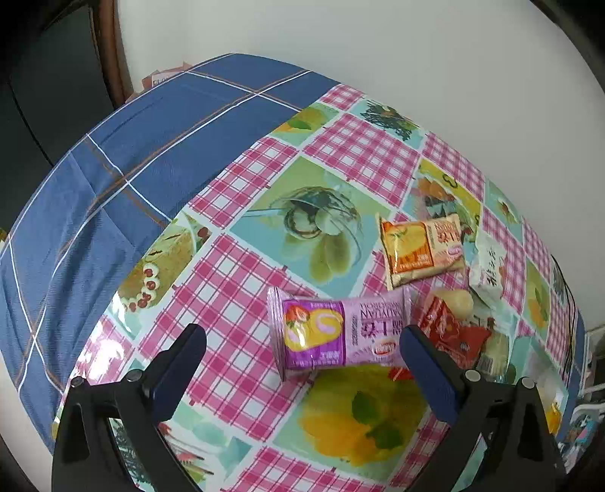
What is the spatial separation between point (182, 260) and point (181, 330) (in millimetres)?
56

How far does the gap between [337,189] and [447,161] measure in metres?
0.208

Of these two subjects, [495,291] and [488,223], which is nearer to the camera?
[495,291]

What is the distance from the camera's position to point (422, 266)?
18.1 centimetres

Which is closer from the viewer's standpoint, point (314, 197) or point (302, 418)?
point (302, 418)

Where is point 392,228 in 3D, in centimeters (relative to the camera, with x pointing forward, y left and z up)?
(18.9, -7.8, 2.8)

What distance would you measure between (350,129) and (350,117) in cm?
3.3

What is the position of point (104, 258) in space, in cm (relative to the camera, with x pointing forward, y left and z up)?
(15.8, 18.2, 0.2)

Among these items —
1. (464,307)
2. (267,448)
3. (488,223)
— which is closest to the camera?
(267,448)

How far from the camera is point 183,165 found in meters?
0.209

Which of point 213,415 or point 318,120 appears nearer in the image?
point 213,415

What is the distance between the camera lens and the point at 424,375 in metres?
0.078

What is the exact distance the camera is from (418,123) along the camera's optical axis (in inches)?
11.93

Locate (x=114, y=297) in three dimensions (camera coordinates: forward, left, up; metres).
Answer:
(0.150, 0.160, -0.032)

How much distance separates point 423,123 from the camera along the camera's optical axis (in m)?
0.306

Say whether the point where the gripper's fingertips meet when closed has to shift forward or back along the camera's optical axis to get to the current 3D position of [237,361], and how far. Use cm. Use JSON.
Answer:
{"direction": "forward", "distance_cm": 2.3}

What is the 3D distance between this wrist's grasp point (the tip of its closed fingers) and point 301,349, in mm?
21

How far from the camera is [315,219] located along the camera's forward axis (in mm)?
208

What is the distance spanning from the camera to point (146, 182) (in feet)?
0.638

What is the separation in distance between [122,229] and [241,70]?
1.156 ft

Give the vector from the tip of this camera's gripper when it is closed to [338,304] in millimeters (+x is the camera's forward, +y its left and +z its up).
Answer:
(17, -24, 6)

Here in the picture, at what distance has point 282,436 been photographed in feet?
0.445

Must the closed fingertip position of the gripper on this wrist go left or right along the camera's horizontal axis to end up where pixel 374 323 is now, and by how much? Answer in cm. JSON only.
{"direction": "right", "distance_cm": 4.9}

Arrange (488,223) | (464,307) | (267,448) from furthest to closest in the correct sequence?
(488,223) > (464,307) > (267,448)

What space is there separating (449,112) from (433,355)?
38.7cm

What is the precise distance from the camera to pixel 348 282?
190 mm
